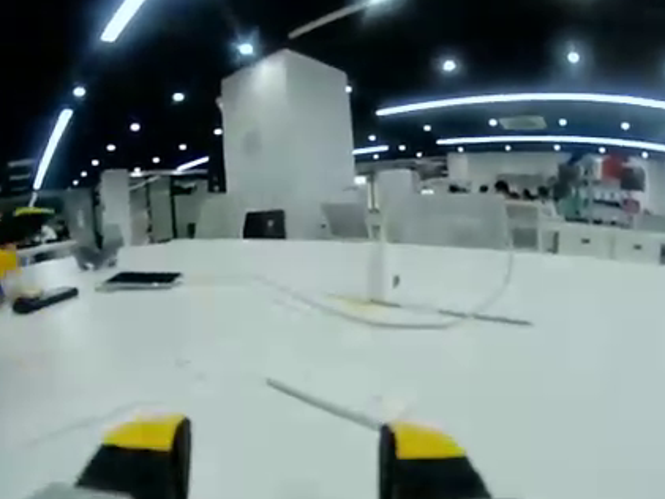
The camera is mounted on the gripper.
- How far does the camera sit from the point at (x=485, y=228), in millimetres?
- Roughly 1012 mm.
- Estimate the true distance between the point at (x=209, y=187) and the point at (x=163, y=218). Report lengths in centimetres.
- Roughly 101.1 cm.
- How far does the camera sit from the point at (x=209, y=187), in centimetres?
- Roughly 501.6 cm.
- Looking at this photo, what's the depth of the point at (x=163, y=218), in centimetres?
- Roughly 511.2 cm.
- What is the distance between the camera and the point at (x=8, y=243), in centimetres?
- Roughly 21.2 cm.
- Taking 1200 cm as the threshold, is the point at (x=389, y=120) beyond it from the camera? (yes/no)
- No.
